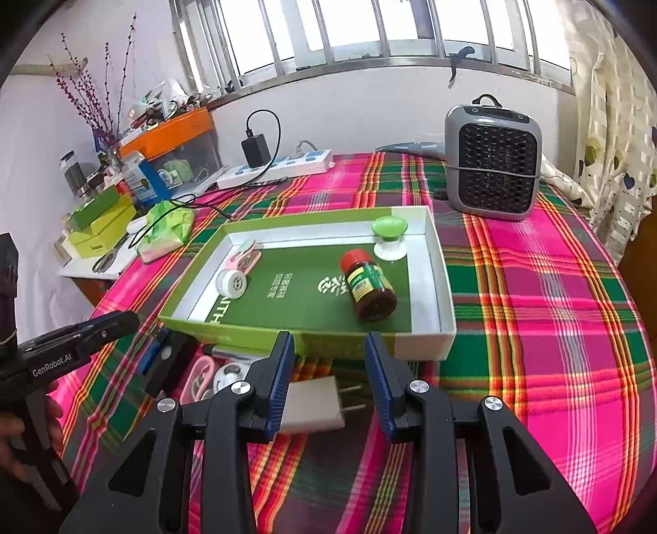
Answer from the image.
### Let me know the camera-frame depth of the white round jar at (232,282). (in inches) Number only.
8.8

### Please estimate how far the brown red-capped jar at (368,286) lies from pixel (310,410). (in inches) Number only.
3.6

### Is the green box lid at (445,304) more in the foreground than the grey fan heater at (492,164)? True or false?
True.

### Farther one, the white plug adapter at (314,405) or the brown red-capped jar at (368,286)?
brown red-capped jar

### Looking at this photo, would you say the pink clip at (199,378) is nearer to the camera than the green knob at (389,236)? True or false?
True.

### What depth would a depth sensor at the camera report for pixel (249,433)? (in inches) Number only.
2.6

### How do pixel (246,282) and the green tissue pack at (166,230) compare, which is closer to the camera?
pixel (246,282)

